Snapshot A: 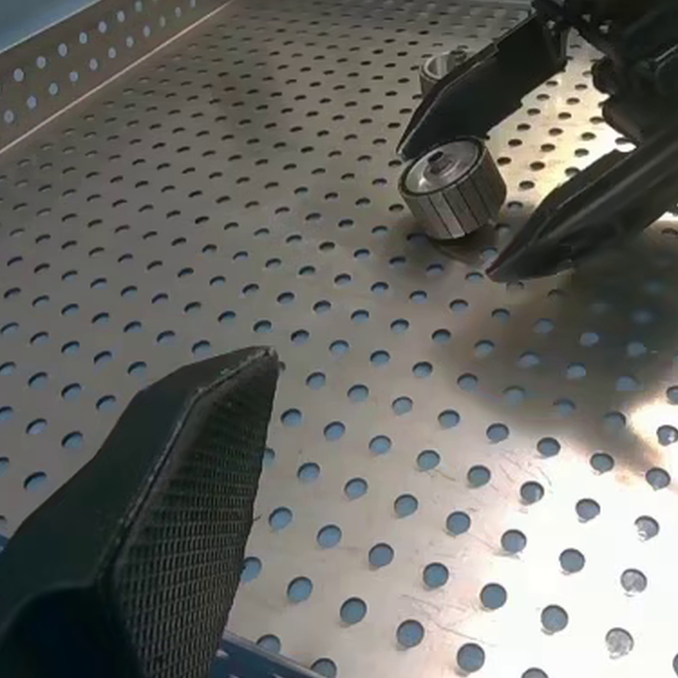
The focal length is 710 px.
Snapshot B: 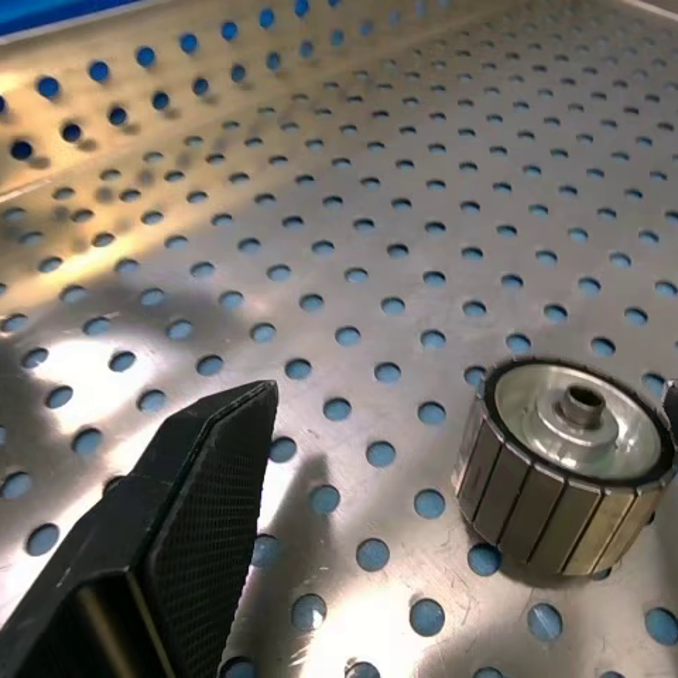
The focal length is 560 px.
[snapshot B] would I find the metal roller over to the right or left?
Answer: right
